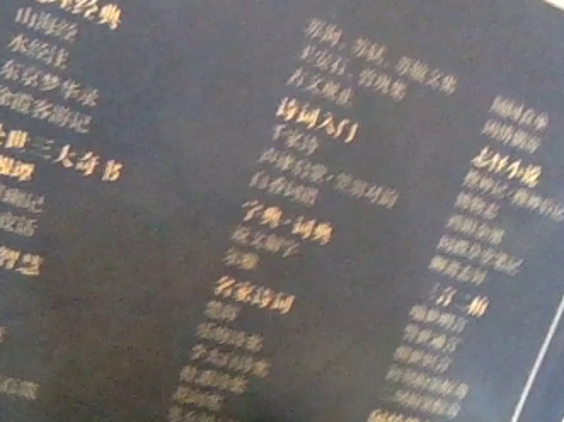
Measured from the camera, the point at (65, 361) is 0.09 m away.
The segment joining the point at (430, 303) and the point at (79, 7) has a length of 0.06 m.
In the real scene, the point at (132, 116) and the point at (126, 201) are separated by 0.01 m, point to point.
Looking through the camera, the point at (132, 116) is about 0.09 m away.
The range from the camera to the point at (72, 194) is 0.08 m.
